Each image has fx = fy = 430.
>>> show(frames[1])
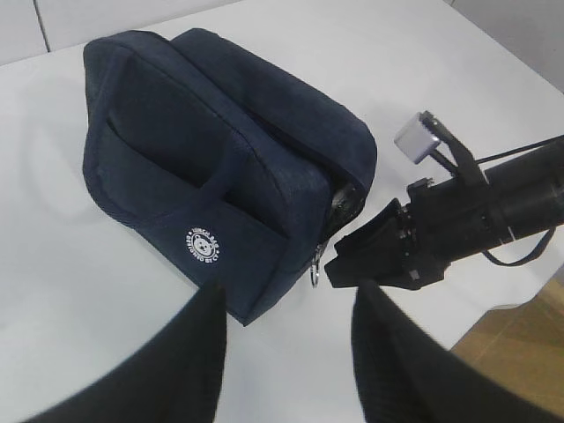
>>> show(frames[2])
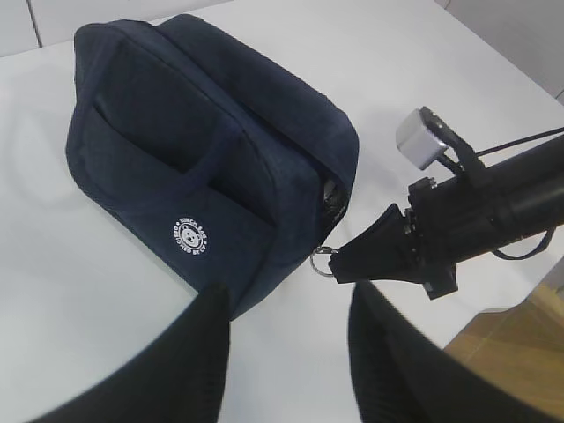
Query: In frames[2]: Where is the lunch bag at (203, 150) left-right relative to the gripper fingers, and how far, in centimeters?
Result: left: 5.8 cm
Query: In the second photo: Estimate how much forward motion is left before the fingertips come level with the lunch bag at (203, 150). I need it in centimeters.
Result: 19.1 cm
